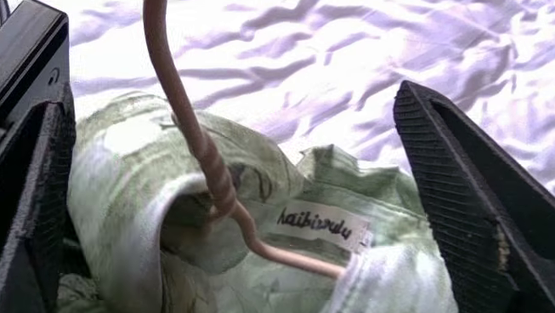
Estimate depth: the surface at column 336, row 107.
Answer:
59.4 centimetres.
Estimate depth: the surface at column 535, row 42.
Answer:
66.2 centimetres.
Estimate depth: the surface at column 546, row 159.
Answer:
60.9 centimetres.
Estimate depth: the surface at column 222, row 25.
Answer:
59.7 centimetres.
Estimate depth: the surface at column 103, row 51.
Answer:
56.1 centimetres.
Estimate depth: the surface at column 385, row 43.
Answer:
62.7 centimetres.
